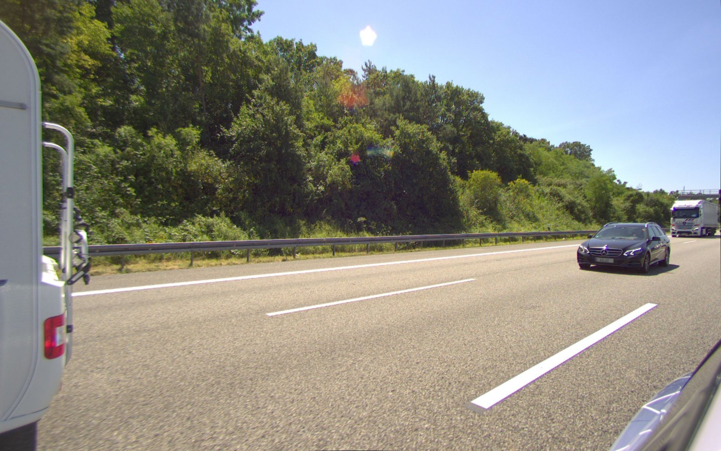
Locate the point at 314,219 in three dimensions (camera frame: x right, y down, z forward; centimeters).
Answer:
(-224, -7, 2044)

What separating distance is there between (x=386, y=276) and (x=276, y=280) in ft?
9.27

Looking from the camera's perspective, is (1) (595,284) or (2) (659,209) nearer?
(1) (595,284)

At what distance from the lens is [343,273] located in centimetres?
1030

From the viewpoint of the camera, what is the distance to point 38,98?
197cm

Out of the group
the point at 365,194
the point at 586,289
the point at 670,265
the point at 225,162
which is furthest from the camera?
the point at 365,194

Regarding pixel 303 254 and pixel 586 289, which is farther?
pixel 303 254

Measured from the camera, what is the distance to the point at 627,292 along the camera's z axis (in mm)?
7808

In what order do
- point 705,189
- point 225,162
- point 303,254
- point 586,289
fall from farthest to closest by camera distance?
point 705,189 > point 225,162 > point 303,254 > point 586,289

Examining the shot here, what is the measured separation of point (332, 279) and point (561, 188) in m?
47.4

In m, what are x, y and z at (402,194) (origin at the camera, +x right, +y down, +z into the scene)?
(3.43, -1.89, 27.41)

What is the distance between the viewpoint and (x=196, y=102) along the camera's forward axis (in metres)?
2.46

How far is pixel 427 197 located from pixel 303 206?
9.56m

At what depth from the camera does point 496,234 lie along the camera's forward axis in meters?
24.6

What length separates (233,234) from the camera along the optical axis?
51.3 feet

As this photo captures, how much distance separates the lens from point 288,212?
19866 mm

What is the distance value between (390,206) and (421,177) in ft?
11.2

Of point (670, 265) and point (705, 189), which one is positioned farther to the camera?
point (705, 189)

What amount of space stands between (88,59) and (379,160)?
23.0 meters

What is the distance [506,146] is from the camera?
4795cm

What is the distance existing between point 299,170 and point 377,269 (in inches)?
437

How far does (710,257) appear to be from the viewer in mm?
15430

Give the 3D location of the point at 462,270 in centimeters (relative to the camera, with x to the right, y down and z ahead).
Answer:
(315, 141, 1102)
